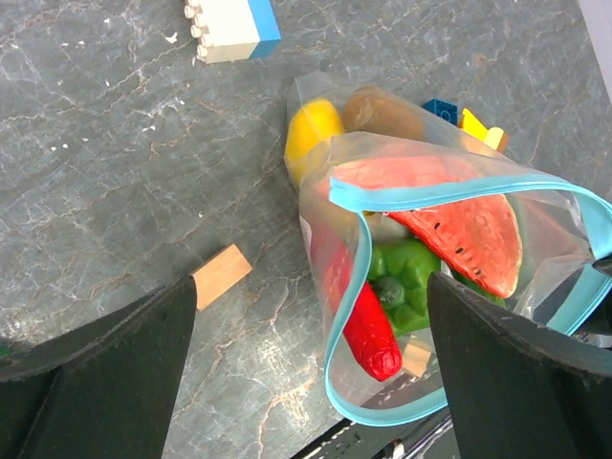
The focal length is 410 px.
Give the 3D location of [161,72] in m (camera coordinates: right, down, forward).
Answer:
(-0.112, -0.122, 0.323)

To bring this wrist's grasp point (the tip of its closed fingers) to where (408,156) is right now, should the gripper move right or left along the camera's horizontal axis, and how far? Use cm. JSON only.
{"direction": "right", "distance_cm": 5.7}

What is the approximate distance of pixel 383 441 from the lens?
0.378 m

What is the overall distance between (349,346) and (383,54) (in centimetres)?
30.6

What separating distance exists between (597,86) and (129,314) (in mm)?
722

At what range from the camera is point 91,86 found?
300 millimetres

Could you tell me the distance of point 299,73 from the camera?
0.377 metres

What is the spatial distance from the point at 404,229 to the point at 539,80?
39.7cm

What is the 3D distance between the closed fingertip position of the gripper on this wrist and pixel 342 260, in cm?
5.2

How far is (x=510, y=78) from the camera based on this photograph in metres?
0.508

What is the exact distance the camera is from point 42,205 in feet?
0.921

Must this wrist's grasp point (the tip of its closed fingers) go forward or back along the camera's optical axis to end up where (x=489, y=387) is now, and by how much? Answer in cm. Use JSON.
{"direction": "back", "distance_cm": 5.5}

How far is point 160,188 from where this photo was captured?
0.314 meters

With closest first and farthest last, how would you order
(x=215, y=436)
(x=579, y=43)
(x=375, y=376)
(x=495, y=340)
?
(x=495, y=340)
(x=375, y=376)
(x=215, y=436)
(x=579, y=43)

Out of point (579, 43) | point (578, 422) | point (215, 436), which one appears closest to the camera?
point (578, 422)

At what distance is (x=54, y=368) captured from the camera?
0.233ft

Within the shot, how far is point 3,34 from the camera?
0.918 ft

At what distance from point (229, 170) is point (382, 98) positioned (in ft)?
0.442

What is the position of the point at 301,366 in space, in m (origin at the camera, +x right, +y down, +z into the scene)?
(-0.003, 0.117, 0.351)

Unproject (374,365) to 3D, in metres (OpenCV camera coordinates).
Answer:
(0.040, 0.080, 0.241)

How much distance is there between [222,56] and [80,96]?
0.360 feet

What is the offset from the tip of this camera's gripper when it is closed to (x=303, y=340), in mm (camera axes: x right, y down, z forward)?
(-3, 76, 204)

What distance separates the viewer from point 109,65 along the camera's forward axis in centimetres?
30.6

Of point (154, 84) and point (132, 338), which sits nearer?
point (132, 338)

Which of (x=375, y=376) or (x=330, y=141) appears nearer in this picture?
(x=375, y=376)

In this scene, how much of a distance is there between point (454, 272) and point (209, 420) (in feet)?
0.698

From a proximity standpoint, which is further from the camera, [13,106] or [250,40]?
[250,40]
